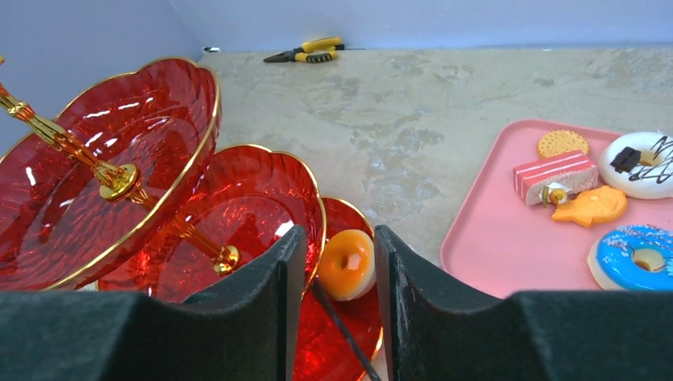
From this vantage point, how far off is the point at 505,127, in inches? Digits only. 15.8
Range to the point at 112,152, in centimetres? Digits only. 21.6
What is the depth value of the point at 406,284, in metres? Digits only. 0.084
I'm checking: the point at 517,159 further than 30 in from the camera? No.
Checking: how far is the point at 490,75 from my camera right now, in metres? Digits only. 0.473
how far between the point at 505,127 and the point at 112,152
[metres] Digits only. 0.387
